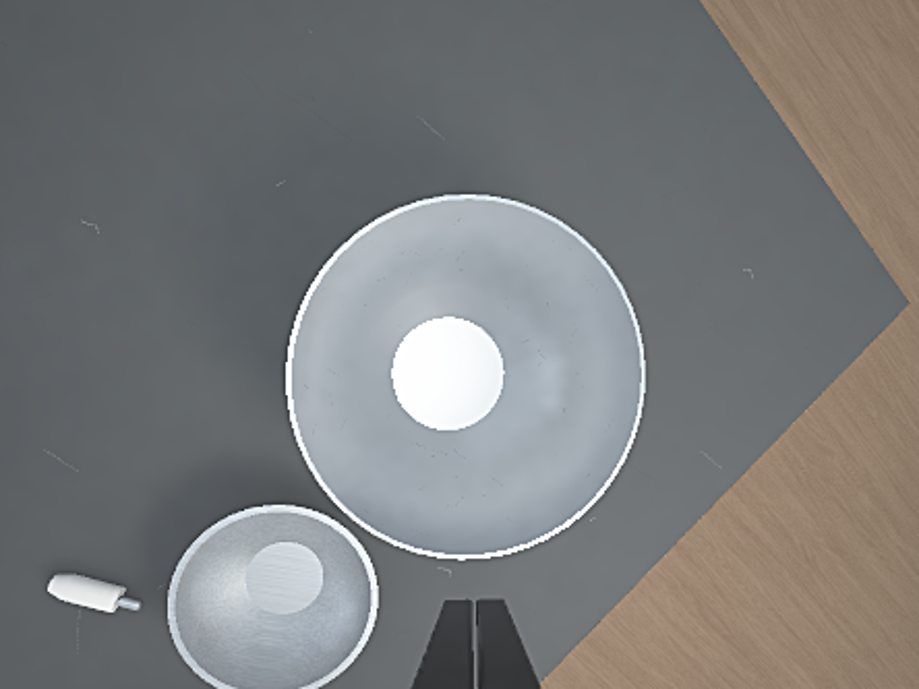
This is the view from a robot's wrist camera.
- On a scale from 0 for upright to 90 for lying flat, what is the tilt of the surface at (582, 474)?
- About 8 degrees
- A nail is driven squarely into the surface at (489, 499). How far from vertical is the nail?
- About 60 degrees
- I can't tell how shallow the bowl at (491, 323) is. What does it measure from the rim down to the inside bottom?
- About 7.6 cm
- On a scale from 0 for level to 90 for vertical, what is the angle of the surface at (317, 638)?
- About 44 degrees
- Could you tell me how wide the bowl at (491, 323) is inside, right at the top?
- About 14.6 cm
